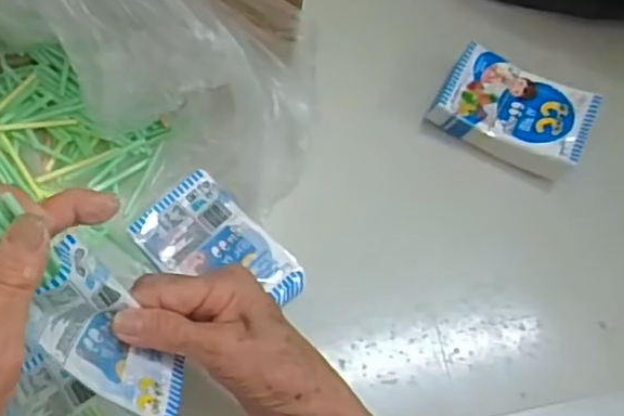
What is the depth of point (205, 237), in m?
0.463
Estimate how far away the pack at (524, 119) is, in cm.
51.2
